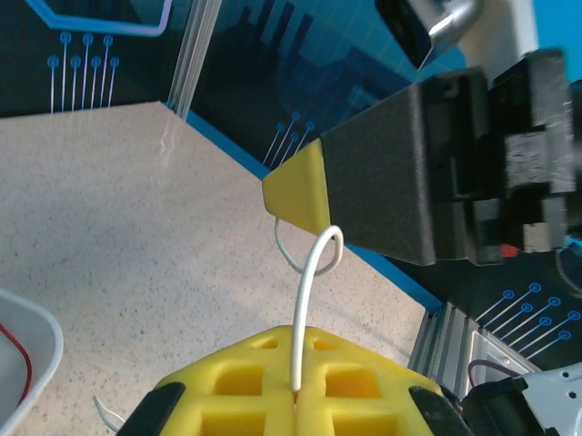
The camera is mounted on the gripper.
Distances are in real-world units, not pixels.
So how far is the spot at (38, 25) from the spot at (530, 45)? About 630 millimetres.
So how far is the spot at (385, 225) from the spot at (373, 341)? About 457 millimetres.
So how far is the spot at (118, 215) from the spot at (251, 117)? About 379 millimetres.
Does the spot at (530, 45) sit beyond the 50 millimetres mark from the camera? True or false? true
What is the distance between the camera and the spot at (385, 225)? Approximately 118 millimetres.
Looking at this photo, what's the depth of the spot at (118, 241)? 464 millimetres, roughly.
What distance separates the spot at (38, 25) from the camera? 507 millimetres, roughly.
